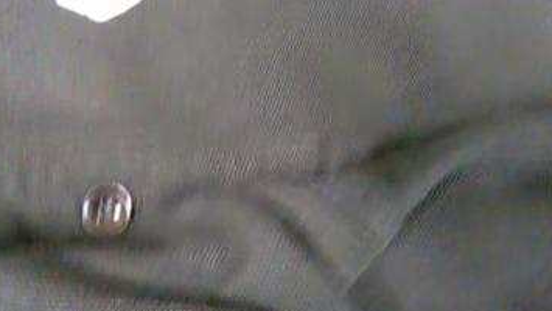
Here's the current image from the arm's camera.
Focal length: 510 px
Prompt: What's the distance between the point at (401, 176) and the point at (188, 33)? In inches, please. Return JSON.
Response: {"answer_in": 2.7}

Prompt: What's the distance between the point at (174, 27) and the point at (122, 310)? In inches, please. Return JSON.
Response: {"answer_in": 2.9}

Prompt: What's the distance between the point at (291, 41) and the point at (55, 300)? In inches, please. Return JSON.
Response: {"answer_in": 3.6}

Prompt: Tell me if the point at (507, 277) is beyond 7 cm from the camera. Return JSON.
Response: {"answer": true}

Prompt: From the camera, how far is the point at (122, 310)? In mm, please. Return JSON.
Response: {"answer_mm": 123}

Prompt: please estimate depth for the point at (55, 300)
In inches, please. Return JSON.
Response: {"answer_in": 4.7}

